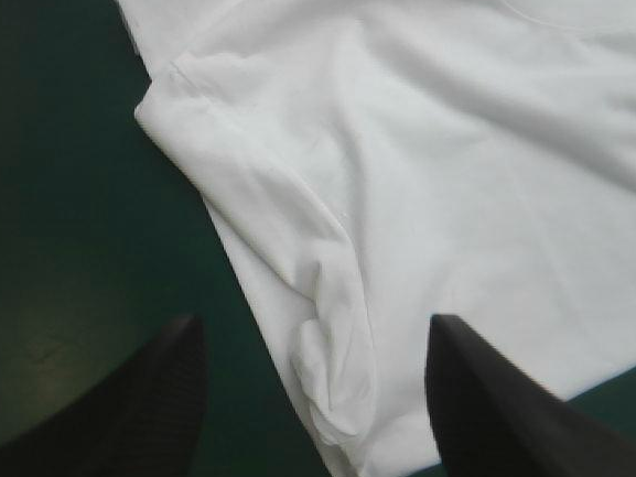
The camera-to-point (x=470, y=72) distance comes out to 30.2 cm.
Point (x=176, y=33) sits 28.9 cm from the camera.
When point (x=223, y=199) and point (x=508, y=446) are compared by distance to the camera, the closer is point (x=508, y=446).
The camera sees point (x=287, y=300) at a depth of 29.7 cm.
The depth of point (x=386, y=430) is 29.8 cm.
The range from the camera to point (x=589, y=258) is 31.0 cm.
